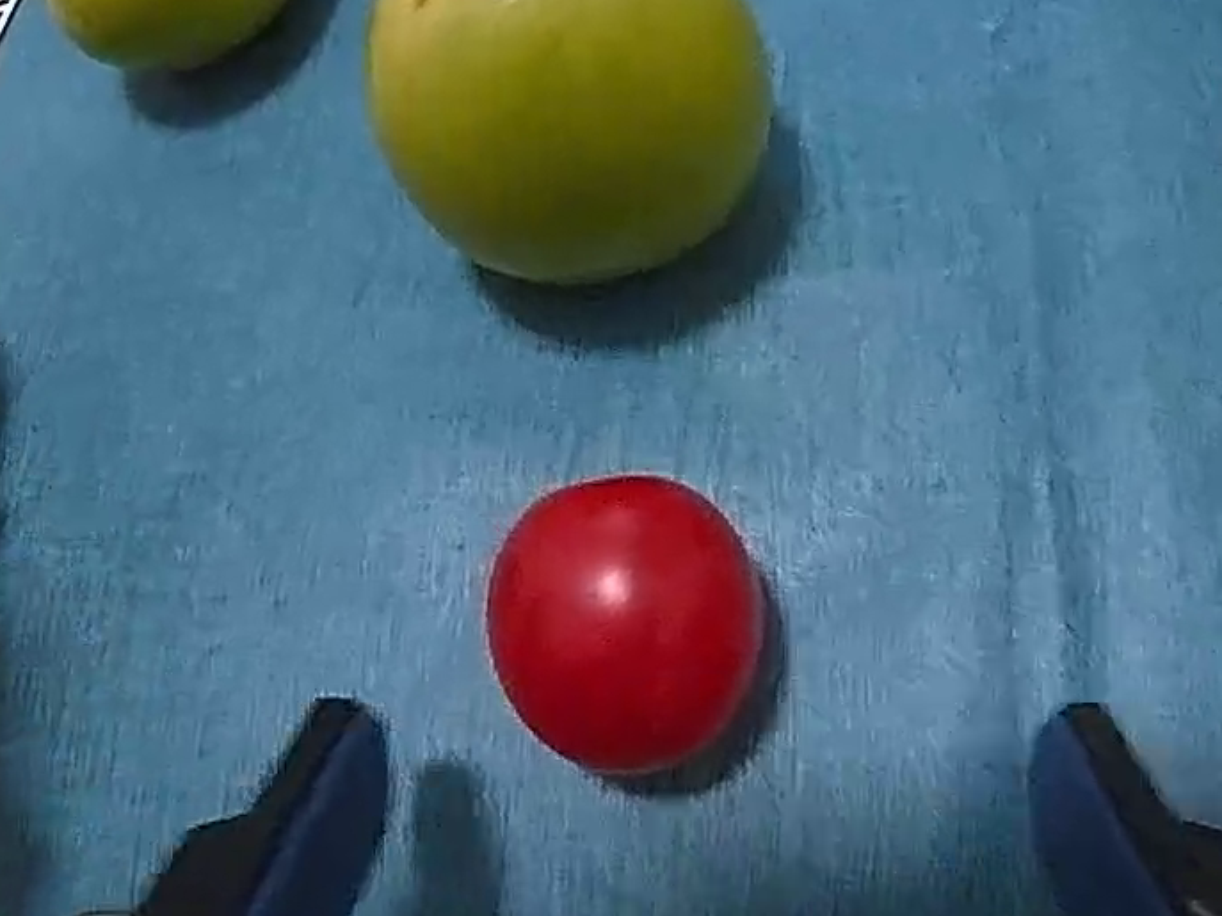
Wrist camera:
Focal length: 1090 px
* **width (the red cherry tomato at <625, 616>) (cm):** 3
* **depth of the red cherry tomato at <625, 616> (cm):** 11
